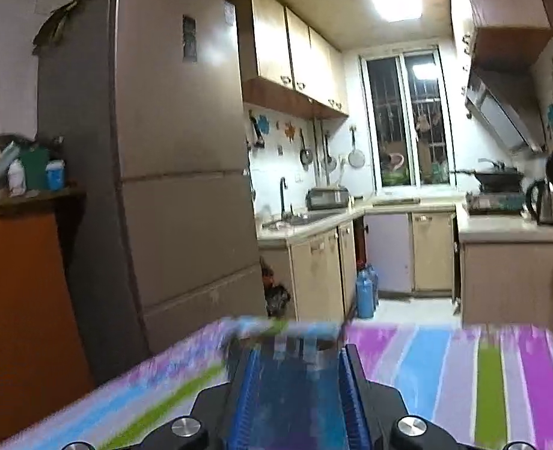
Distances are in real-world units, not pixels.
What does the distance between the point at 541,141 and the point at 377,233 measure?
158.9 centimetres

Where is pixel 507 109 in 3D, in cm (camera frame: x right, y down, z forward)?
(124.6, -66.5, 168.1)

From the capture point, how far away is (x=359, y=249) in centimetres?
295.7

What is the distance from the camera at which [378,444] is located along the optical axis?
6.9 cm

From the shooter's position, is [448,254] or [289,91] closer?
[289,91]

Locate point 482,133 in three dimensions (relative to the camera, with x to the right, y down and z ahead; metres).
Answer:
(1.798, -0.851, 2.849)

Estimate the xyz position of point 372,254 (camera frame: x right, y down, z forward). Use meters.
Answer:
(0.803, 0.243, 3.013)

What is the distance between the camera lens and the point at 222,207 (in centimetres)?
121.0

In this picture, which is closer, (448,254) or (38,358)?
(38,358)

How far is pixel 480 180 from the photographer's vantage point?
1.86m

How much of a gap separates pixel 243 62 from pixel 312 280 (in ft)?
4.17

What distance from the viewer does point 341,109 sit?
314.6cm

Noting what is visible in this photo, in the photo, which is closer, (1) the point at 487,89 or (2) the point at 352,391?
(2) the point at 352,391

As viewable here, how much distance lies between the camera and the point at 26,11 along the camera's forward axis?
107.2 cm

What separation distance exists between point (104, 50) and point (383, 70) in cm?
300.8

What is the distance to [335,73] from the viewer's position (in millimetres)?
3090

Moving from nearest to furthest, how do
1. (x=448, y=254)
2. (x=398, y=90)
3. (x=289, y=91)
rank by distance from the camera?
(x=289, y=91)
(x=448, y=254)
(x=398, y=90)

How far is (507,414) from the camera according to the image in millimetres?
360

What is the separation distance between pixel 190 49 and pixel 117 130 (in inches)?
15.89

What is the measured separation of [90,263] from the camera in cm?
103.2

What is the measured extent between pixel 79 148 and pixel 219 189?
48.0 cm

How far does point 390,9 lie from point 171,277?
252.3 cm

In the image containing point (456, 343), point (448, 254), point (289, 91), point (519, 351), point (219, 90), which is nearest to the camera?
point (519, 351)
